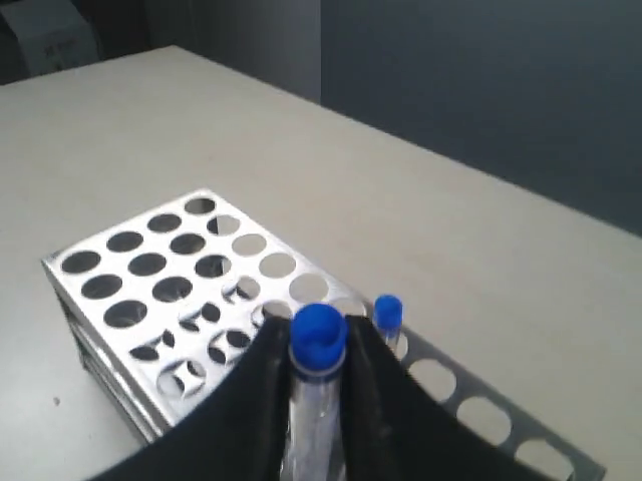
- blue-capped tube position in the image: (319, 346)
- the point at (613, 16)/the point at (140, 350) farther from lens: the point at (613, 16)
- the point at (503, 146) depth: 812 mm
